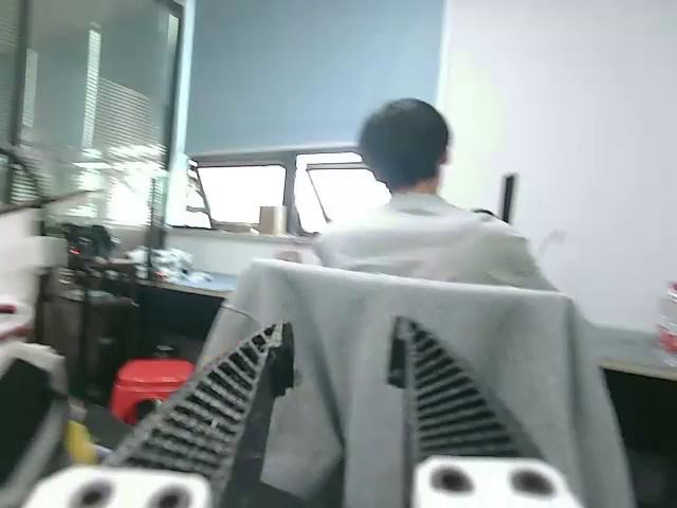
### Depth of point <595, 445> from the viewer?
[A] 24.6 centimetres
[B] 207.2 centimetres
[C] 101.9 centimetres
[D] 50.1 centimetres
D

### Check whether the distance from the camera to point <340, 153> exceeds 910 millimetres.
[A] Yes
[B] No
A

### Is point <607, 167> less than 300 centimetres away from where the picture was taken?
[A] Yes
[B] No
A

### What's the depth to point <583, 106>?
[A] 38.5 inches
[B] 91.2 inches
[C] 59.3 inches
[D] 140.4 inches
C

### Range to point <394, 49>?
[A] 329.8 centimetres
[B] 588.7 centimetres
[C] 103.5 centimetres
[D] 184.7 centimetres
D

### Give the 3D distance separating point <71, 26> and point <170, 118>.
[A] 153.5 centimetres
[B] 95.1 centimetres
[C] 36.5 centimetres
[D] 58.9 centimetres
D

